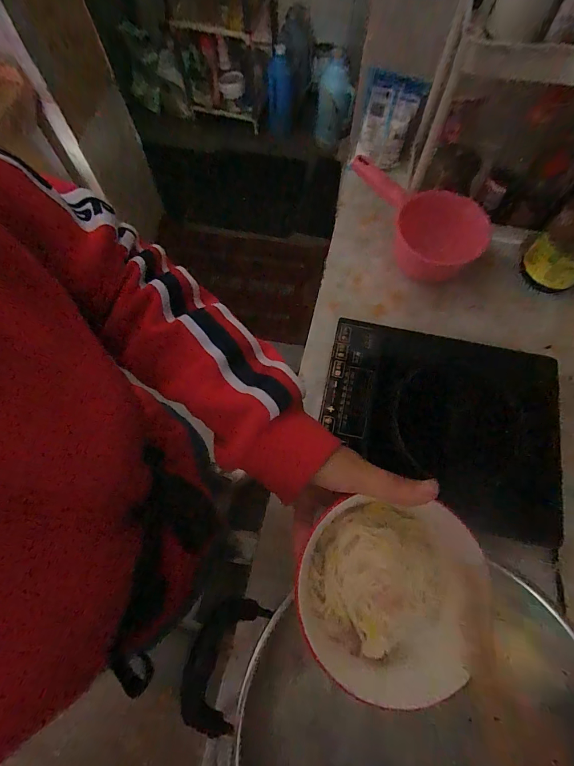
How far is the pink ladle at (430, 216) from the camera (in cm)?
66.7
